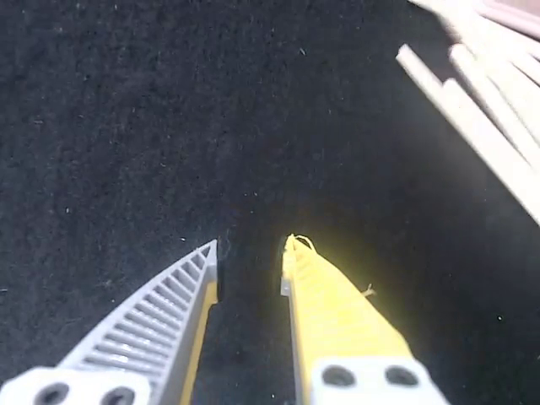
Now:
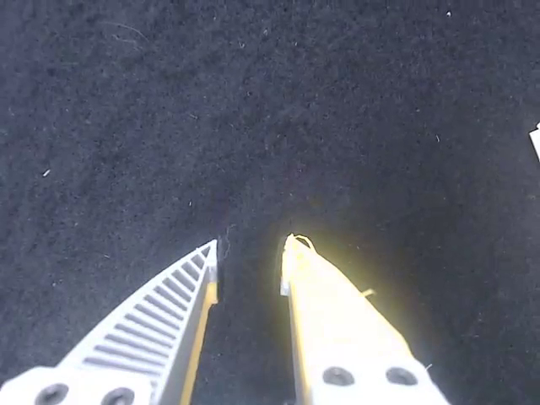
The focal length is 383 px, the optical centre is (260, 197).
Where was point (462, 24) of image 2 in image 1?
out of view
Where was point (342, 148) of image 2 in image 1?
[205, 99]
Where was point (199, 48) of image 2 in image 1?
[21, 51]
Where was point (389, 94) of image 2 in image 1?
[235, 27]
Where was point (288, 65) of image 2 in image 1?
[119, 34]
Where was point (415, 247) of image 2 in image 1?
[314, 173]
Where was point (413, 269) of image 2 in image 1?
[319, 196]
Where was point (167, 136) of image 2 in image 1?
[20, 151]
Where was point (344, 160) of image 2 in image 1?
[211, 111]
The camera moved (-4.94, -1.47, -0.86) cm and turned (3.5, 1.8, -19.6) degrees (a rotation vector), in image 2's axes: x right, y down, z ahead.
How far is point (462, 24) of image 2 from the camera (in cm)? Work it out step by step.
In image 1: out of view, so can't triangulate
Estimated depth ≈ 17.6 cm
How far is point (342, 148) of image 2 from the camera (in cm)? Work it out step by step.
In image 1: (205, 99)
Lens distortion: small
Without the rotation = (205, 99) rotated by (-3.5, -1.8, 19.6) degrees = (226, 108)
Shift in x = 226 − 342 = -116 px
Pixels from centre = 226 − 260 = -34 px
Depth = (focal length × move right − pixels from centre × move ahead) / shift = (383 × (-4.94) − (-34) × (-0.86)) / (-116) = (-1892.02 − 29.24) / (-116) = -1921.26 / (-116) = 16.6 cm
